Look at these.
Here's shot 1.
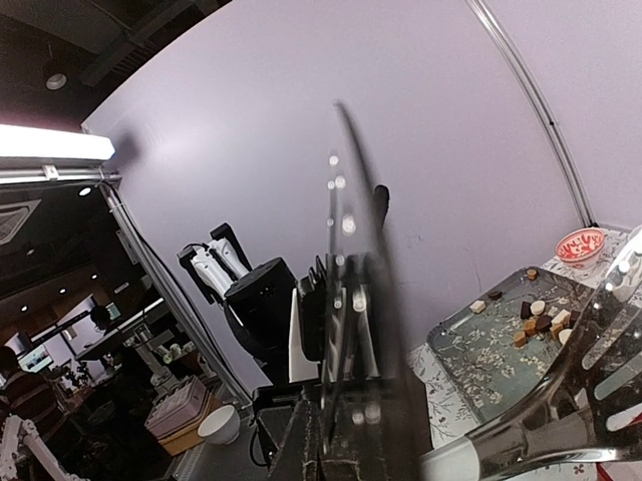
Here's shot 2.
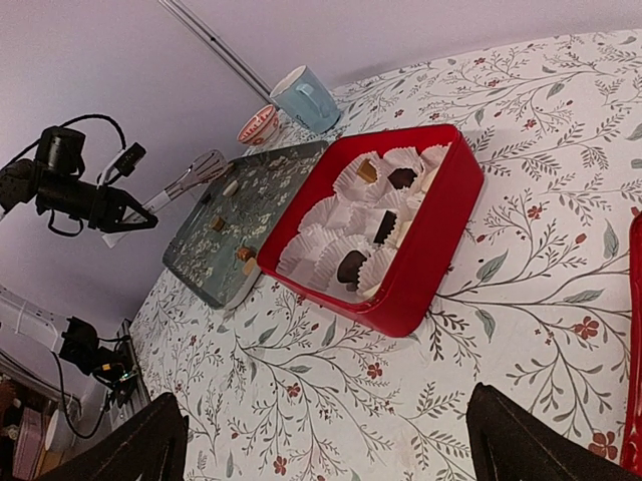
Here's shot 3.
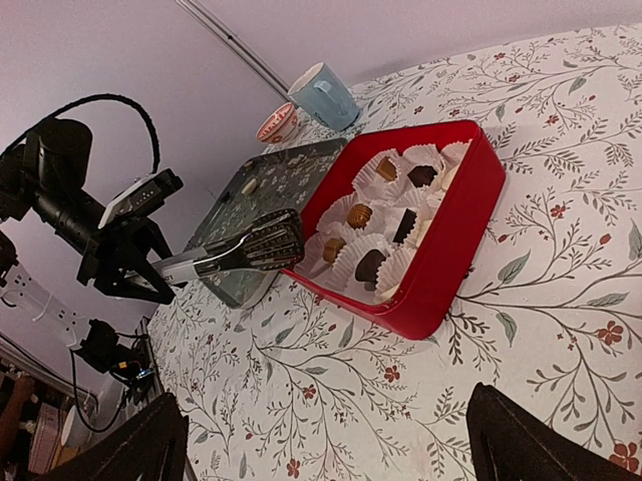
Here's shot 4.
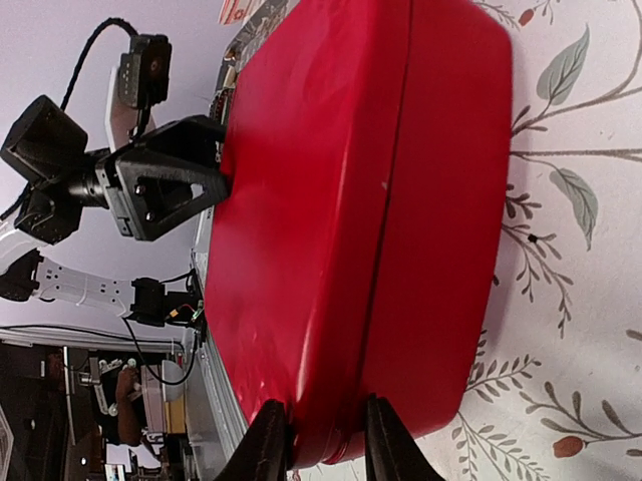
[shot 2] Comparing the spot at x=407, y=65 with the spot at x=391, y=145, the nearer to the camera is the spot at x=391, y=145.
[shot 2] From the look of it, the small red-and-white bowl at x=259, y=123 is 0.74m from the camera.
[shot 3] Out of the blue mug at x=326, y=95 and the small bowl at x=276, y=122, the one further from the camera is the small bowl.
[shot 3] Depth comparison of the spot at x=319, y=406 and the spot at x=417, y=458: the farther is the spot at x=319, y=406.
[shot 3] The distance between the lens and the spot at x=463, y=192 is 0.24m.
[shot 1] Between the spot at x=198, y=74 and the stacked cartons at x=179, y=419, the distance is 0.91m.
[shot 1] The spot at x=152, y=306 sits 0.89m from the camera.
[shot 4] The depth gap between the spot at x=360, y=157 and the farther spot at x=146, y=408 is 0.80m.
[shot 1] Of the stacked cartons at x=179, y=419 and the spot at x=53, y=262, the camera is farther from the spot at x=53, y=262.
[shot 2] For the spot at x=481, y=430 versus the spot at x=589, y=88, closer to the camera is the spot at x=481, y=430.
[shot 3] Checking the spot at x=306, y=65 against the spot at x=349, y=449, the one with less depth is the spot at x=349, y=449.
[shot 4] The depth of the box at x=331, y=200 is 0.08m.
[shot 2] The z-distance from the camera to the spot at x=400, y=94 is 0.49m.
